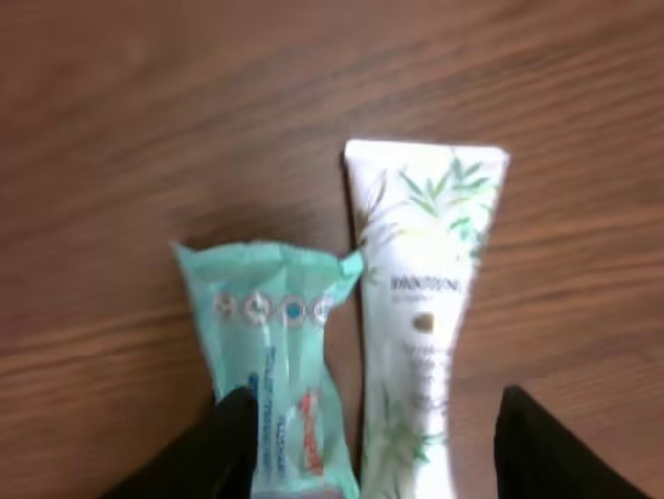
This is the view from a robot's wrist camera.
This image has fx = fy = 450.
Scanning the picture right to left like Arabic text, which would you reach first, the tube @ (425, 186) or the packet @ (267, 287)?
the tube
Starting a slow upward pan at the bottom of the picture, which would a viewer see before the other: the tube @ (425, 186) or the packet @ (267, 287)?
the packet
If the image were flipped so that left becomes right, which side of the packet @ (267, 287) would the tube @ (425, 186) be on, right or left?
left
